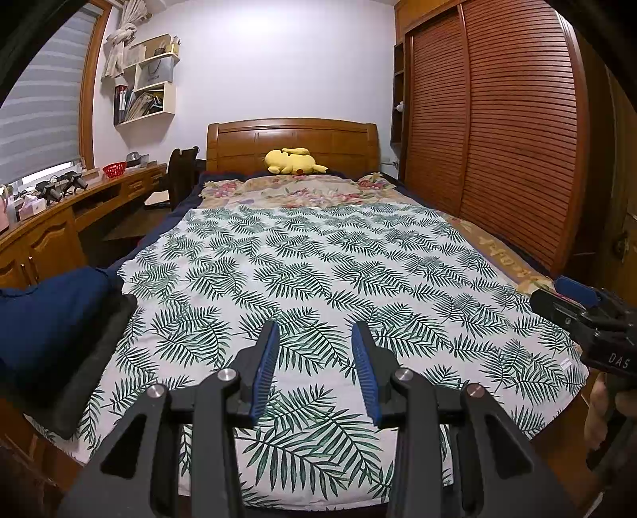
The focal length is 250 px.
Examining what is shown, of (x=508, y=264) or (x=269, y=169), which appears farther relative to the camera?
(x=269, y=169)

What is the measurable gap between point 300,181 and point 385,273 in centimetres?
118.1

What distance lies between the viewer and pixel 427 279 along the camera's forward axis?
0.610 metres

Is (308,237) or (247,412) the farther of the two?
(308,237)

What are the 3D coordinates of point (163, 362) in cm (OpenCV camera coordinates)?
(-26.3, 16.7, 33.7)

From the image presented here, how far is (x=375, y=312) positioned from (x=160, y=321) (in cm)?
46.2

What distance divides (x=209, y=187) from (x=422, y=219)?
4.439 ft

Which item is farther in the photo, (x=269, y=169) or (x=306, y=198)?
(x=269, y=169)

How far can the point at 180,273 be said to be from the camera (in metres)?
0.598

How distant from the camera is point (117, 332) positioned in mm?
360

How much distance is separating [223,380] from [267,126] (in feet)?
6.842

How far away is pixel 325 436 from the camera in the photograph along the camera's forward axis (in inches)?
10.00

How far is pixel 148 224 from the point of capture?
1.177 m

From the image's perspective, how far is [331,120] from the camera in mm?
1821

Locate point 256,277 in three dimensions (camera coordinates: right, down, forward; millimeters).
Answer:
(-150, 32, 606)

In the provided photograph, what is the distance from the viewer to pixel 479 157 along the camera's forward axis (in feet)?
3.034

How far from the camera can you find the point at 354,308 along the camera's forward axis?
1.703ft
